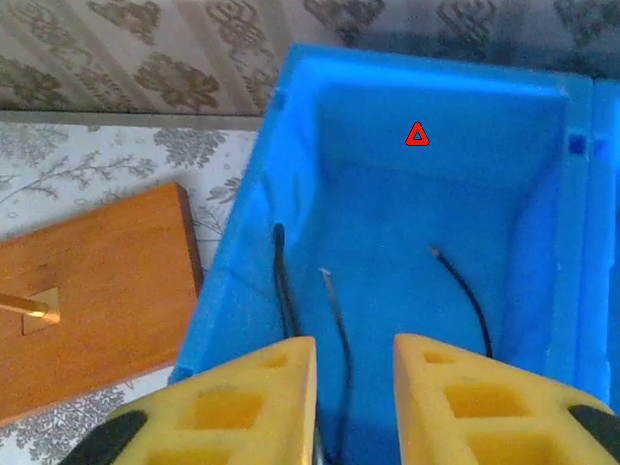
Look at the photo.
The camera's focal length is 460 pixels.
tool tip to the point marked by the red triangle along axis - 185 mm.
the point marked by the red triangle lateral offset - Right: 40 mm.
